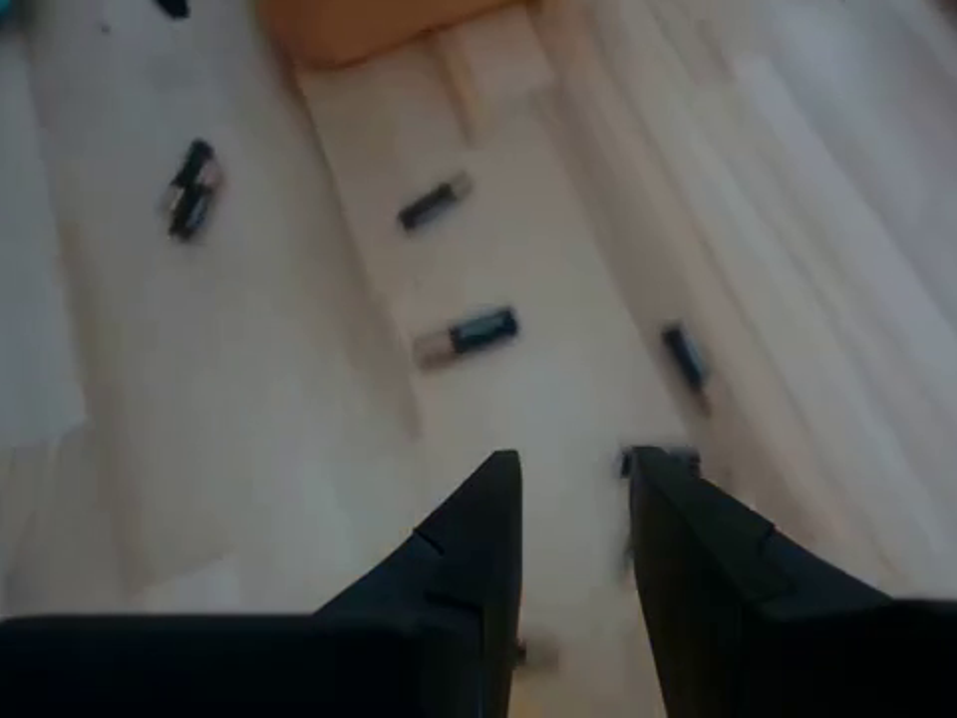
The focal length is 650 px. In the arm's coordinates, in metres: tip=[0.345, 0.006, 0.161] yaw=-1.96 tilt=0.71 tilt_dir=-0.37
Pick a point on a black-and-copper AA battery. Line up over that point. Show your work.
Black-and-copper AA battery: at (487, 330)
Going straight down, the gripper lands at: (528, 548)
Offset right in the picture ~ -0.018 m
Offset up in the picture ~ 0.094 m
Picture right, in the arm's axes = (cos(yaw), sin(yaw)) = (cos(-1.96), sin(-1.96)) = (-0.379, -0.925)
Picture up, in the arm's axes = (-sin(yaw), cos(yaw)) = (0.925, -0.379)
Move = offset right * picture right + offset up * picture up = -0.018 * (-0.379, -0.925) + 0.094 * (0.925, -0.379) = (0.094, -0.019) m
New position = tip + move = (0.345, 0.006) + (0.094, -0.019) = (0.439, -0.013) m
Distance to move = sqrt(0.094**2 + (-0.019)**2) = 0.096 m
Lined up already (within 0.02 m)? 0.096 >= 0.02, so no
